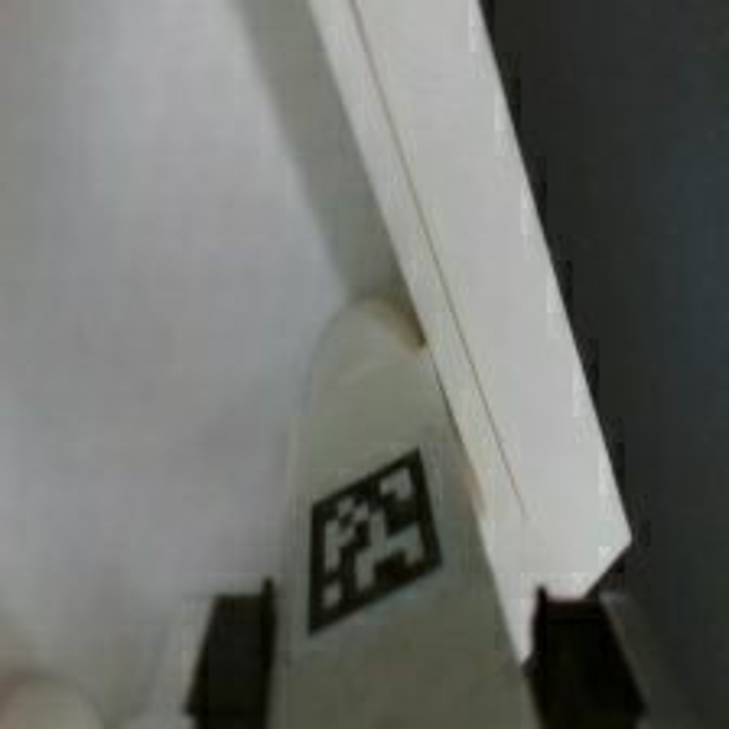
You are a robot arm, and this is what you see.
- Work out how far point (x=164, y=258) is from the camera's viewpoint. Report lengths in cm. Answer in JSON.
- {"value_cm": 13.2}
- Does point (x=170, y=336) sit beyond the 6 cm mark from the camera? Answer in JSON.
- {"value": true}
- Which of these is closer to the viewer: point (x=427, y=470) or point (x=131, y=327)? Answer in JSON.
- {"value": "point (x=427, y=470)"}
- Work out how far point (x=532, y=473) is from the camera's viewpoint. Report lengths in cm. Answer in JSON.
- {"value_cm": 12.4}
